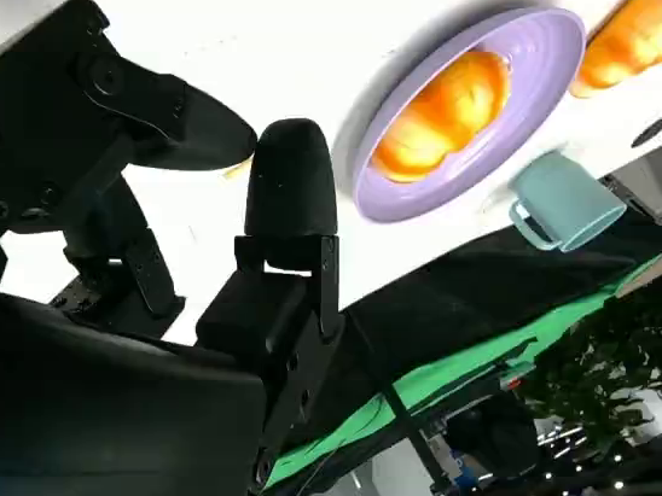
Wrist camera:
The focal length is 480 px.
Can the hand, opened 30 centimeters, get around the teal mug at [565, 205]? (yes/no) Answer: Yes
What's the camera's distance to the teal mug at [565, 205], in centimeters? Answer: 50.5 centimeters
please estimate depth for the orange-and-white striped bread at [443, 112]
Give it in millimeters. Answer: 303 millimeters
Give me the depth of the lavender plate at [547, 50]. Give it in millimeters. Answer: 344 millimeters
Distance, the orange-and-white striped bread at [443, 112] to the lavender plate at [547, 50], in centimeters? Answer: 11.7 centimeters
